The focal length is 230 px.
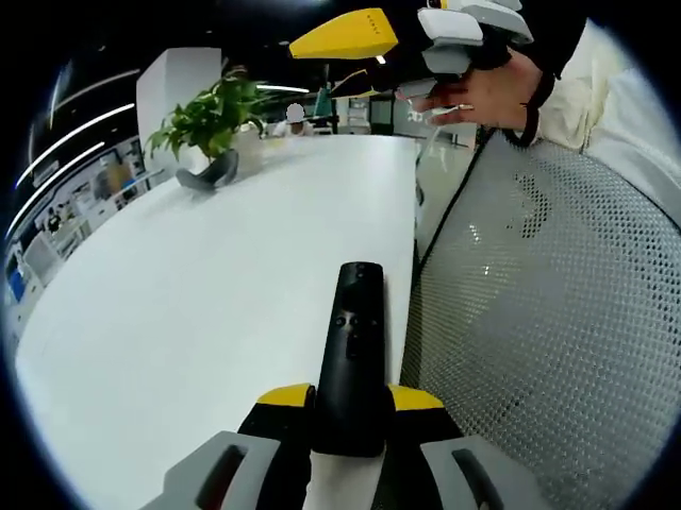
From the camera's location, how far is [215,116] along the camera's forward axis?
0.380m

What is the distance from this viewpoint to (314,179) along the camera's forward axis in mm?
445

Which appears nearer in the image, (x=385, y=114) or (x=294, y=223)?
(x=294, y=223)

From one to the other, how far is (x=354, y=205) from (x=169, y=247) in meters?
0.299

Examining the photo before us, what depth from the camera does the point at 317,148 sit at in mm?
794

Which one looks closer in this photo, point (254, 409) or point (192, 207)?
point (254, 409)

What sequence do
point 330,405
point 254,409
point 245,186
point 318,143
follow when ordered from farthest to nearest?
1. point 318,143
2. point 245,186
3. point 330,405
4. point 254,409

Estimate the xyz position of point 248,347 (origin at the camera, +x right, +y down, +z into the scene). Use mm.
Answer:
(-76, 56, 147)

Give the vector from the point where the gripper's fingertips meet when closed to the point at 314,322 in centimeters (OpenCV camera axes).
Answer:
(-2.6, -1.2, 4.2)

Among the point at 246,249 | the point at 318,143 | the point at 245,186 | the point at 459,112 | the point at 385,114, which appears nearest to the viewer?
the point at 459,112

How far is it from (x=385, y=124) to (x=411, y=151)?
5.242 meters

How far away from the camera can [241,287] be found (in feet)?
0.643

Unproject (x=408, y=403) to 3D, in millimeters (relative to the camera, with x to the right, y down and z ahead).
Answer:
(24, 56, 82)

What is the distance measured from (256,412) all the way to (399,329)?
4.40 inches

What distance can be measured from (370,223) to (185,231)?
302 mm

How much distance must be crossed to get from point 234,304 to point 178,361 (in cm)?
7.5

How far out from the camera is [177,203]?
1.377 feet

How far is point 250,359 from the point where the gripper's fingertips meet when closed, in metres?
0.072

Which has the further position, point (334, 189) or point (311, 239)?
point (334, 189)

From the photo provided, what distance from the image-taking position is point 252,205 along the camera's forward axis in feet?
1.137

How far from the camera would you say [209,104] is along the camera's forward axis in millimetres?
350

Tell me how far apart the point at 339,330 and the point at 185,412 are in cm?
12.7

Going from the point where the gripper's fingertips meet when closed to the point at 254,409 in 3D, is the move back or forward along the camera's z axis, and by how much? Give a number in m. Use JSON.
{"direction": "back", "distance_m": 0.050}

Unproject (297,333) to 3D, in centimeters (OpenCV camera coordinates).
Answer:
(-4.0, 4.5, 15.8)

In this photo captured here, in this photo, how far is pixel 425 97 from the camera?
0.160 m

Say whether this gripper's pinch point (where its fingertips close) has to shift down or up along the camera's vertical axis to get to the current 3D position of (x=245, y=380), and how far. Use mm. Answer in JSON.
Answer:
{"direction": "down", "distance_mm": 23}

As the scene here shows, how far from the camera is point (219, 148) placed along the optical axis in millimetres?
447
